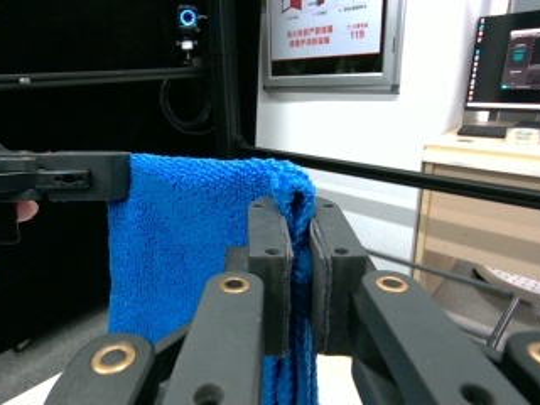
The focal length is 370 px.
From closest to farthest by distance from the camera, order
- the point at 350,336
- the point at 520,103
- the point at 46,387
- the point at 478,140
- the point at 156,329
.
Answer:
1. the point at 350,336
2. the point at 156,329
3. the point at 46,387
4. the point at 478,140
5. the point at 520,103

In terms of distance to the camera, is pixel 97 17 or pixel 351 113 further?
pixel 351 113

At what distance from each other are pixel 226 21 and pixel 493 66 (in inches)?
41.04

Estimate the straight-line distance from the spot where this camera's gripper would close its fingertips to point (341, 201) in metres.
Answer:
1.495

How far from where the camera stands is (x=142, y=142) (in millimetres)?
1426

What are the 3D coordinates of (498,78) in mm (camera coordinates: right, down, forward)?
(886, -481, 1443)

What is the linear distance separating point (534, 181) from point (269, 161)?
1261mm

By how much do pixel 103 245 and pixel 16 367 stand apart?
1.766 feet

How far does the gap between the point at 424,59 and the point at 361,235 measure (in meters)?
0.706

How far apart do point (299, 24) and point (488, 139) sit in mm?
825

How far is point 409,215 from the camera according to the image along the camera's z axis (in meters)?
1.402

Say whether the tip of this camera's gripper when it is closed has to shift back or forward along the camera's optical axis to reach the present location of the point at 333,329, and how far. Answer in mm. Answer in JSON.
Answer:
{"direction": "back", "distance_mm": 31}

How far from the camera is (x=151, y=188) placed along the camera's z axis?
178mm

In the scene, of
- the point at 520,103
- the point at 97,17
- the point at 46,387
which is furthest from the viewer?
the point at 520,103

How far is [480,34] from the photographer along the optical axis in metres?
1.446

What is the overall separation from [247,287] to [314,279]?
0.025 m

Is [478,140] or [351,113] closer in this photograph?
[478,140]

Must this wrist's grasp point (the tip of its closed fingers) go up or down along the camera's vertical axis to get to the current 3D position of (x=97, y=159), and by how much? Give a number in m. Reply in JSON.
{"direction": "up", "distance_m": 0.028}

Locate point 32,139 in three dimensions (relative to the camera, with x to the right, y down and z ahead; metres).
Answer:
(-0.748, -0.200, 1.125)

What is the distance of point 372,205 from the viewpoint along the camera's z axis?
4.884 ft

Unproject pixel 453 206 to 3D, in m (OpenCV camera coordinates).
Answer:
(0.655, 0.015, 1.331)

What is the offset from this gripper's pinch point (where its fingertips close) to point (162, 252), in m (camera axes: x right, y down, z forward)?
(-0.058, 0.018, 0.066)

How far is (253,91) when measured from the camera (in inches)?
58.25

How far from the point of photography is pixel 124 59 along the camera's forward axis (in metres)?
1.266

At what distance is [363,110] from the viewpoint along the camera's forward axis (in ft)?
4.571

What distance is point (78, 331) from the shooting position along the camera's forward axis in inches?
60.02

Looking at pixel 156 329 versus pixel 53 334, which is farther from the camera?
pixel 53 334
